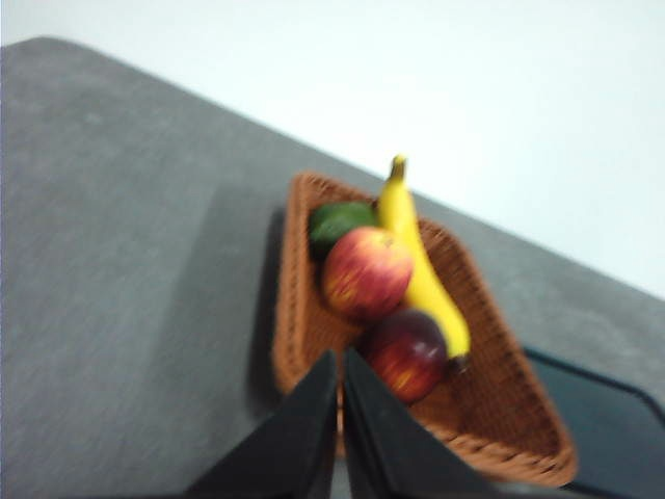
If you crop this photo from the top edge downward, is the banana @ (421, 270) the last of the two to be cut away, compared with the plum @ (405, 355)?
no
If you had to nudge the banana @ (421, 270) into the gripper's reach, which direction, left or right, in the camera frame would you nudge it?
left
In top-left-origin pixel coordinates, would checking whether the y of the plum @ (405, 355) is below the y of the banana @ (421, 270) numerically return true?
no
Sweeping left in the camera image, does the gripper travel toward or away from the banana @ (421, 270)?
away from
